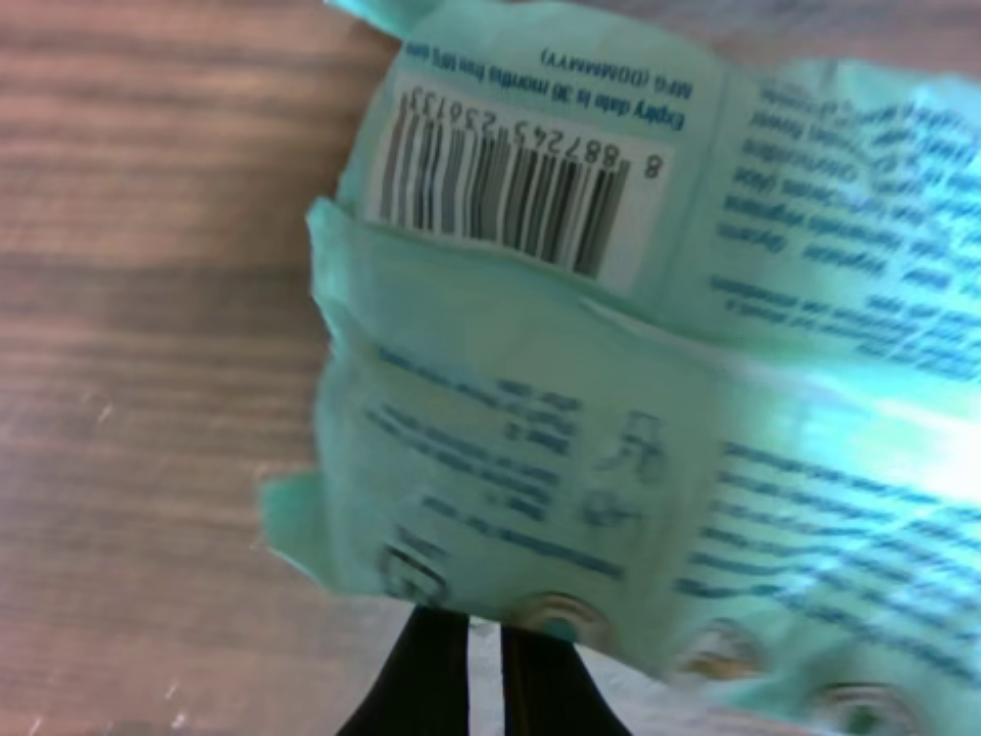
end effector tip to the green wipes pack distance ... 1.7 in
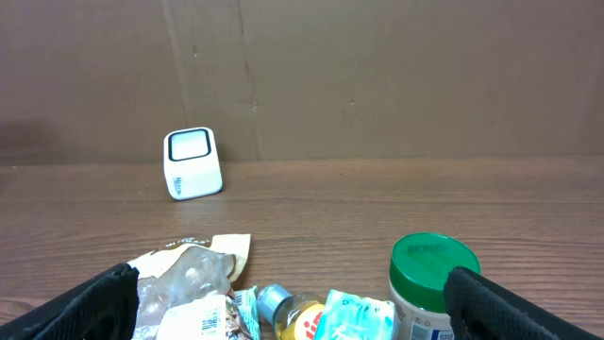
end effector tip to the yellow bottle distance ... 7.3 in
